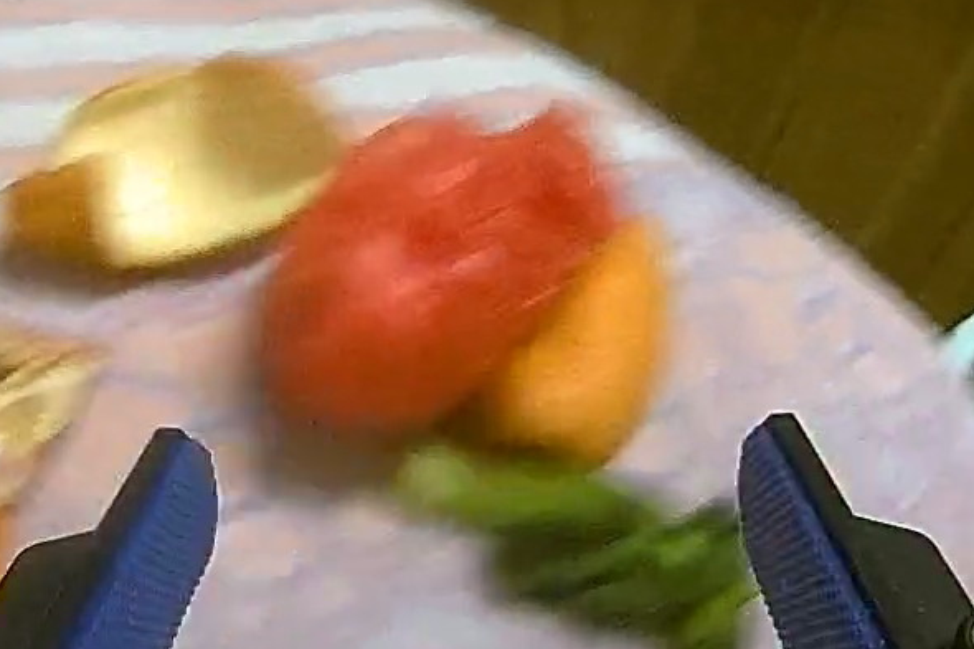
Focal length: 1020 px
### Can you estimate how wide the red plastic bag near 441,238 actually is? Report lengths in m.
I'd estimate 0.05 m.

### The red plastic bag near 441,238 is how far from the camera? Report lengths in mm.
Close to 202 mm.

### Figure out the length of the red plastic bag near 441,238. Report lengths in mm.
close to 84 mm

